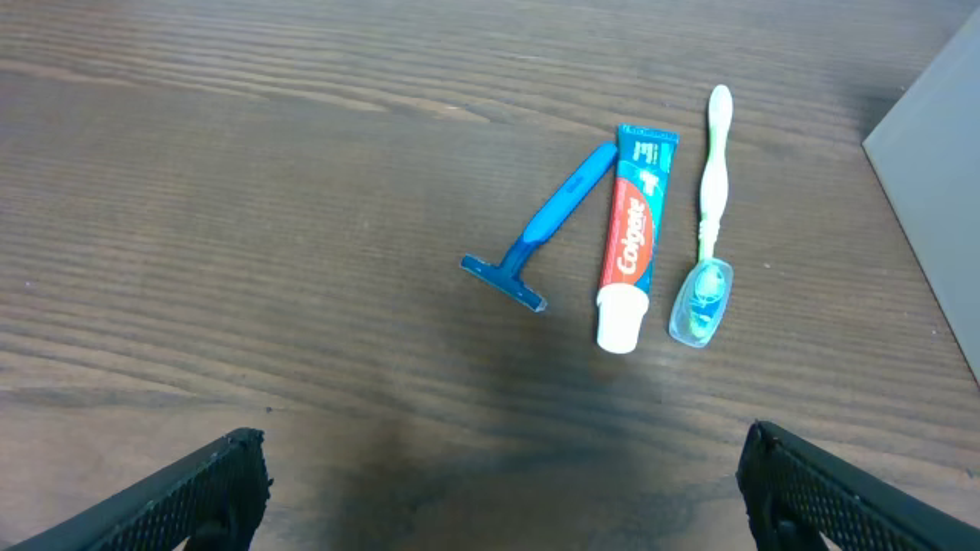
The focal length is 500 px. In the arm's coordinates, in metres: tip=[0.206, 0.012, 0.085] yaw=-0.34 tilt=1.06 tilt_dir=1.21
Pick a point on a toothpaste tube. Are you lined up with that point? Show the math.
Toothpaste tube: at (648, 146)
Where the gripper would land if it went straight down: (475, 526)
Error right in the picture ≈ 0.089 m
Error up in the picture ≈ 0.189 m
Picture right, in the arm's axes = (cos(yaw), sin(yaw)) = (cos(-0.34), sin(-0.34)) = (0.943, -0.333)
Picture up, in the arm's axes = (-sin(yaw), cos(yaw)) = (0.333, 0.943)
Move = error right × picture right + error up × picture up = 0.089 × (0.943, -0.333) + 0.189 × (0.333, 0.943) = (0.147, 0.149) m
Goal = tip + move = (0.206, 0.012) + (0.147, 0.149) = (0.353, 0.161) m
Length of the move = √(0.147² + 0.149²) = 0.209 m
Lined up (within 0.02 m)? 0.209 ≥ 0.02, so no
